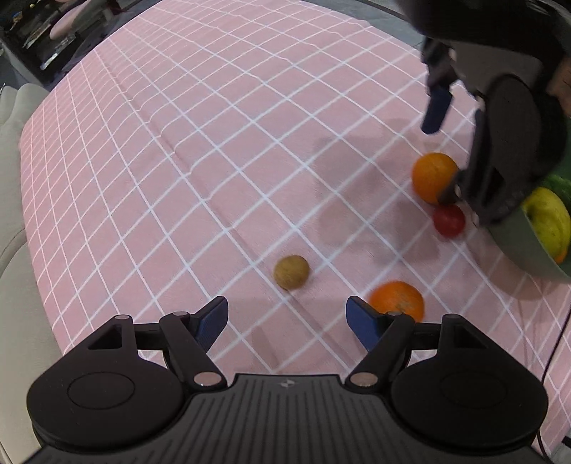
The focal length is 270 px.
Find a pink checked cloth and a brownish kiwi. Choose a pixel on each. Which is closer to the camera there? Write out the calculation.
Pink checked cloth: at (213, 160), depth ≈ 24.8 cm
Brownish kiwi: at (291, 272), depth ≈ 19.0 cm
Comparison: 19.0 < 24.8
Closer to the camera: brownish kiwi
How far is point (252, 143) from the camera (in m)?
0.249
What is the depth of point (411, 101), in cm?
24.5
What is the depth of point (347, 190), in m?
0.225
